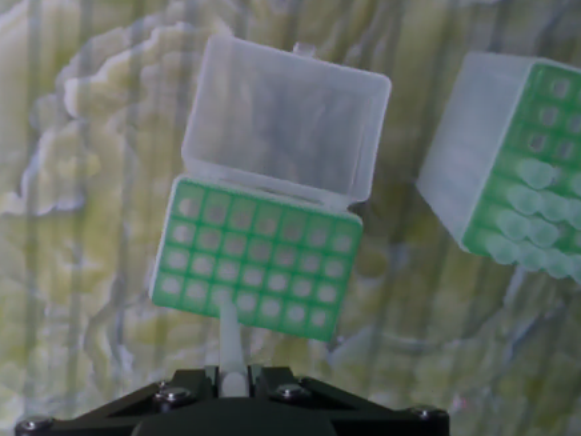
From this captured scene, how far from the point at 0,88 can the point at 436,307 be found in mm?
420

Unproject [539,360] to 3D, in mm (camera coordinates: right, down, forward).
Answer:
(231, 133, 588)

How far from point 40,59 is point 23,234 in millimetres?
152

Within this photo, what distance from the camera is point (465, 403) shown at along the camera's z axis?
600 mm

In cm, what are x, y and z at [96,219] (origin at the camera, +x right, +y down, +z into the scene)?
(-16.8, 0.1, 51.2)

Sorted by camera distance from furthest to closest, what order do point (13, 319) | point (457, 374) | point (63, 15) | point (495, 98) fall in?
point (457, 374)
point (13, 319)
point (63, 15)
point (495, 98)

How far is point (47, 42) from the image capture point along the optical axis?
0.460 metres

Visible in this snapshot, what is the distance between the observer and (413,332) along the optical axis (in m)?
0.570

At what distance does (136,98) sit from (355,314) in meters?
0.273

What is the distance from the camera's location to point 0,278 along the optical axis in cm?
52.5

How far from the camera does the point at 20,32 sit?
456 mm

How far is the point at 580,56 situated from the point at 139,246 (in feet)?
1.287

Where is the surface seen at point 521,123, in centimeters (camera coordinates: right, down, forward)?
(13.7, -5.7, 37.2)

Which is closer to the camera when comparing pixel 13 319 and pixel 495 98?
pixel 495 98

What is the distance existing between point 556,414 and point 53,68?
55.9 centimetres

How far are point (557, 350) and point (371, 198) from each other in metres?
0.235

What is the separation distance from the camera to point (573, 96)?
1.204ft

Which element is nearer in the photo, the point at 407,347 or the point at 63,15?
the point at 63,15

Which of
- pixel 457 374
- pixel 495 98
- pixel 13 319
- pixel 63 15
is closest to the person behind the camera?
pixel 495 98

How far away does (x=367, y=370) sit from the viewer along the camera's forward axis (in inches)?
22.87

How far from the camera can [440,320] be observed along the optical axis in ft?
1.861

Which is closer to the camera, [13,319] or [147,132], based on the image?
[147,132]

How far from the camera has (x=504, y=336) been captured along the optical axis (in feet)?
1.891
